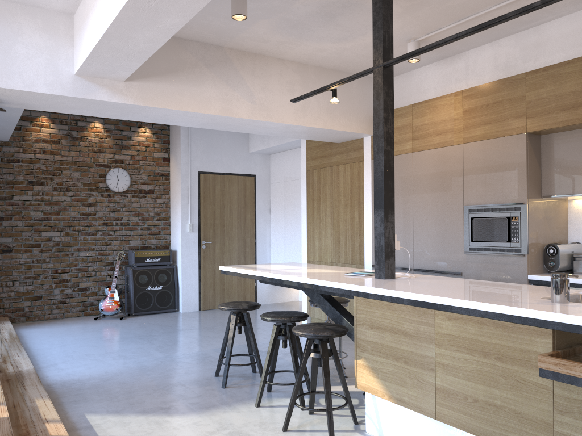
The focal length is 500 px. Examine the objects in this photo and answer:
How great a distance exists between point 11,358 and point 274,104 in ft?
10.9

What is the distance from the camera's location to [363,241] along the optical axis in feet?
18.4

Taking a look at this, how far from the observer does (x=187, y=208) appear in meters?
7.58

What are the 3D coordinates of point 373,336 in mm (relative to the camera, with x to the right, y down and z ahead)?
(473, 637, 2899)

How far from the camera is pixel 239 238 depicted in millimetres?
8034

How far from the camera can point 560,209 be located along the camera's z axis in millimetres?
4237

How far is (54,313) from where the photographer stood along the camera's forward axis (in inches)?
275

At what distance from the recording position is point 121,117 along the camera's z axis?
14.8 feet

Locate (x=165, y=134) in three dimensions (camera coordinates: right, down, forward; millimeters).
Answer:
(-1966, -1421, 7869)

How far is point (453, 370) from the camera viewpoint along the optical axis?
2.42 metres

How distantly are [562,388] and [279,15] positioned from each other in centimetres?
312

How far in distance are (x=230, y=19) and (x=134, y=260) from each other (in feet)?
14.4

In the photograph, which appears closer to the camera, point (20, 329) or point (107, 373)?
point (107, 373)

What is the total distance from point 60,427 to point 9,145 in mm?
5008

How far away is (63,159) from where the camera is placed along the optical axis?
707 centimetres

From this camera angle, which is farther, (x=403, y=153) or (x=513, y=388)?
(x=403, y=153)

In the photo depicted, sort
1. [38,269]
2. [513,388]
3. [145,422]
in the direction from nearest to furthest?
[513,388] → [145,422] → [38,269]

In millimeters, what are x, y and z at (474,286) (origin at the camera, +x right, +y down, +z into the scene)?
(1049, 350, 2875)

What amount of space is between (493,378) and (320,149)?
4386 mm

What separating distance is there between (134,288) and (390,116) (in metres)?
5.12

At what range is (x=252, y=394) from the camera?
3782mm

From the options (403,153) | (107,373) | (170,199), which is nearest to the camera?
(107,373)

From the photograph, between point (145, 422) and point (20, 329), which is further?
point (20, 329)
